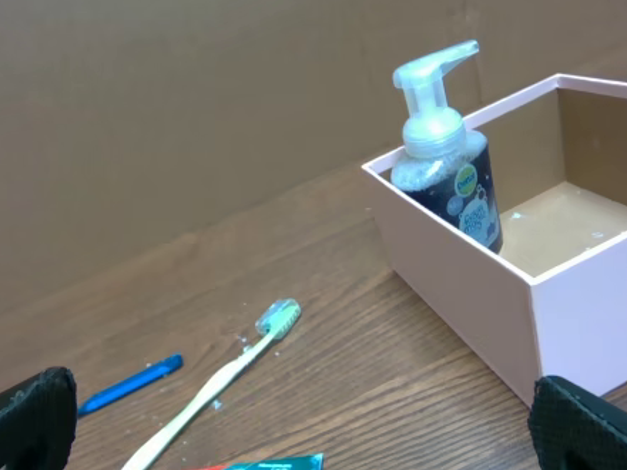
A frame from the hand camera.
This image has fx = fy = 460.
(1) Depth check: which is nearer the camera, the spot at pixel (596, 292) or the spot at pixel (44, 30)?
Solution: The spot at pixel (596, 292)
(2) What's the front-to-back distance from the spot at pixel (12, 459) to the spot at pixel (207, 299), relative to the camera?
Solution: 39 cm
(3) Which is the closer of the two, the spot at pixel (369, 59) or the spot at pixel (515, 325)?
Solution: The spot at pixel (515, 325)
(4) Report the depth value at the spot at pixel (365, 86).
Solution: 59 cm
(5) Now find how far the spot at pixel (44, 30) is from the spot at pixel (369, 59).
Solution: 37 cm
